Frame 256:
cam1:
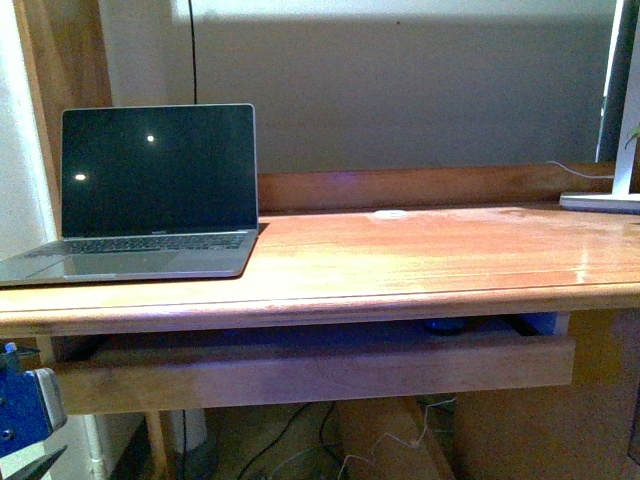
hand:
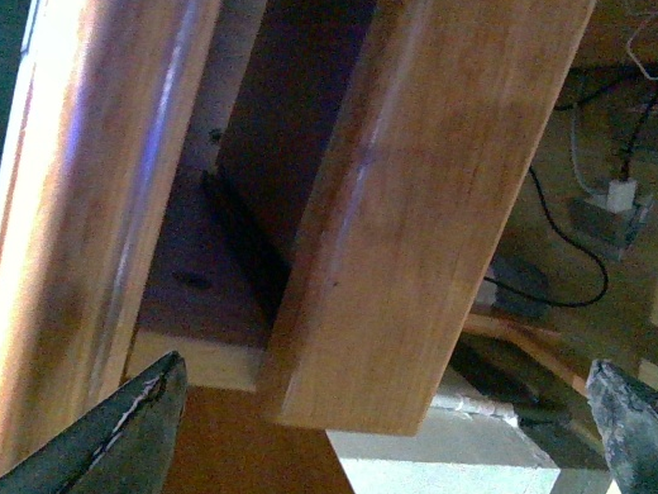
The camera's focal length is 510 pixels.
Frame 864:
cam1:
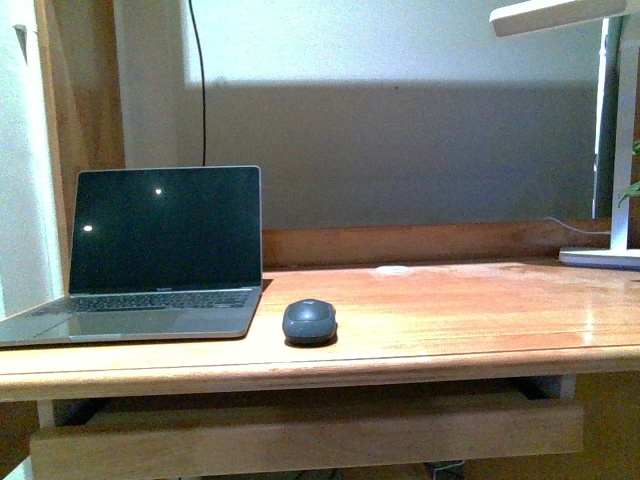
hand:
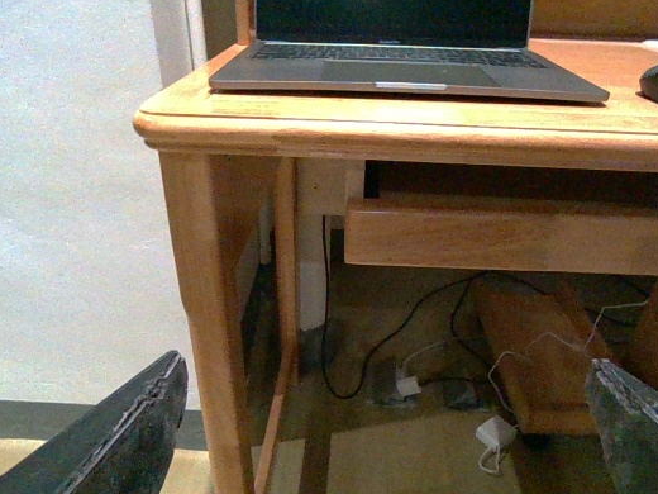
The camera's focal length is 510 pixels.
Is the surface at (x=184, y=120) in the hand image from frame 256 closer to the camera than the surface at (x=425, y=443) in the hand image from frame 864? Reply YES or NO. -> YES
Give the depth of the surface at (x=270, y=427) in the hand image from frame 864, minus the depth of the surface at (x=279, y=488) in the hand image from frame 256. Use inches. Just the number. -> 25.7
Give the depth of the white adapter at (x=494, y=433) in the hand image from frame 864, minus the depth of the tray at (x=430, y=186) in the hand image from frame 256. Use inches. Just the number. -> 34.5
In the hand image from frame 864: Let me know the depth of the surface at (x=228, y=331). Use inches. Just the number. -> 17.5
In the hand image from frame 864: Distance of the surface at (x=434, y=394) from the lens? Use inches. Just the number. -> 43.7
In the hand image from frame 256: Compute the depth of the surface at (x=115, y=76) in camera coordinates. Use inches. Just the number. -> 3.4
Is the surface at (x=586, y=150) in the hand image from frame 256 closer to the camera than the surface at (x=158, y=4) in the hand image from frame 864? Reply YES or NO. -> NO
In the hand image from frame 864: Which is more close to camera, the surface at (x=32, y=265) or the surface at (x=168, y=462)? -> surface at (x=168, y=462)
